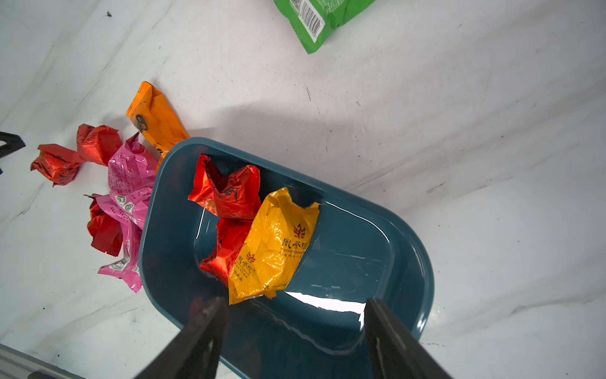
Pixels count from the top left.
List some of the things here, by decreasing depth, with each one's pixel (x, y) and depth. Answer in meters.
red candy wrapper: [60, 164], 0.308 m
red candy wrapper: [106, 231], 0.278 m
red candy wrapper: [98, 145], 0.274 m
pink snack packet: [126, 269], 0.263 m
pink snack packet: [132, 175], 0.259 m
orange snack packet: [150, 111], 0.258 m
red candy wrapper: [232, 233], 0.217 m
dark teal plastic bin: [359, 250], 0.200 m
red candy wrapper: [236, 195], 0.200 m
yellow snack packet: [281, 230], 0.172 m

